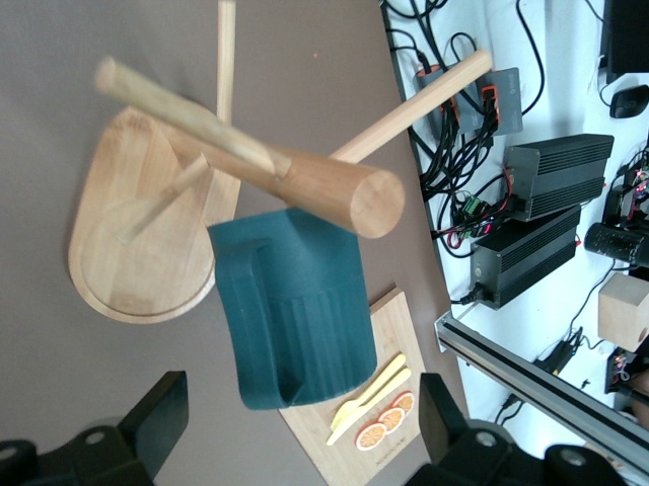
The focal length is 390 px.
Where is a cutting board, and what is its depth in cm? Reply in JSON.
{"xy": [341, 463], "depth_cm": 63.3}
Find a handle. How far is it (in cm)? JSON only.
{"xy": [118, 81], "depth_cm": 11.6}
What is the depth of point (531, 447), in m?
1.14
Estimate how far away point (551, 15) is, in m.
0.61
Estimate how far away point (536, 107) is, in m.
0.66
